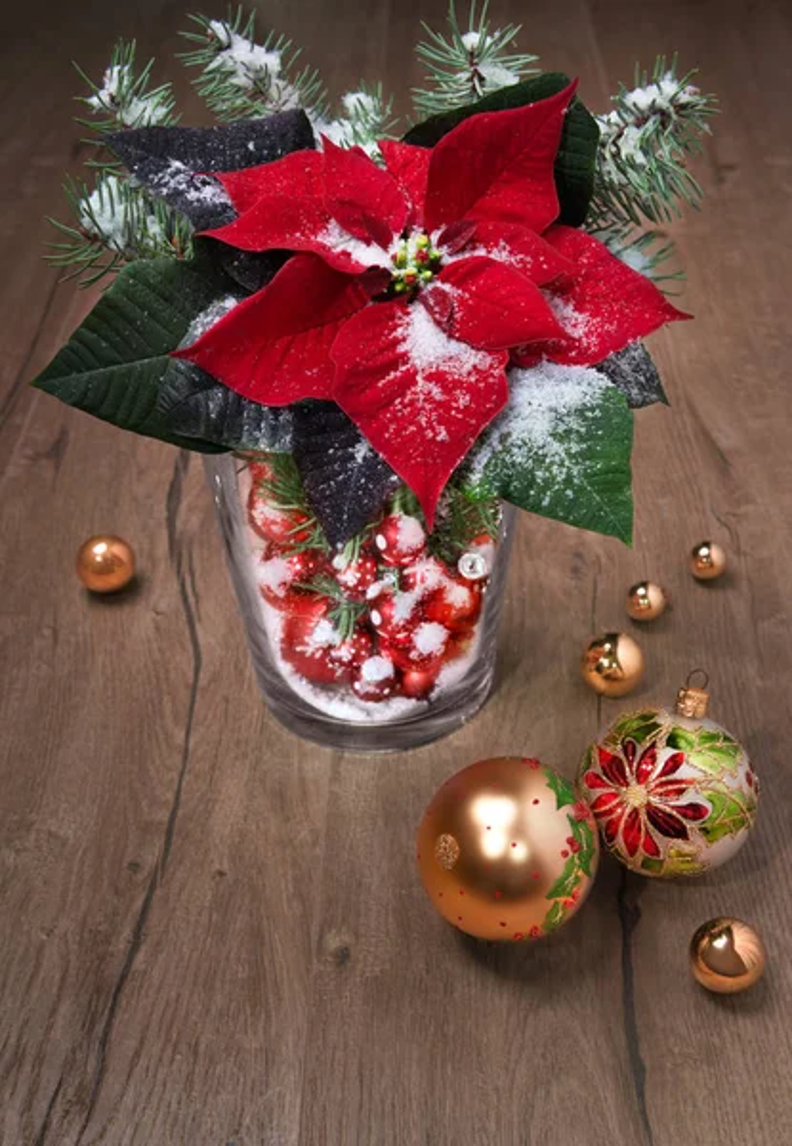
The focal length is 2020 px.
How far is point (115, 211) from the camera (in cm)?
90.2
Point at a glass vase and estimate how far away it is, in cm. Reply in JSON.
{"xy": [365, 608], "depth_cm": 98.1}
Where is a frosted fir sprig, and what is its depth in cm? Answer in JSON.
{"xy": [649, 149], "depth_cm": 90.8}
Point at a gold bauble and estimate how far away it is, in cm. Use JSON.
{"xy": [506, 850], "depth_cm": 89.6}
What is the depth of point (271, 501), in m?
0.951
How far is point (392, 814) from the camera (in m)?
0.993
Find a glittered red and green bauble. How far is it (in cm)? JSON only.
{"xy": [670, 789], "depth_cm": 92.6}
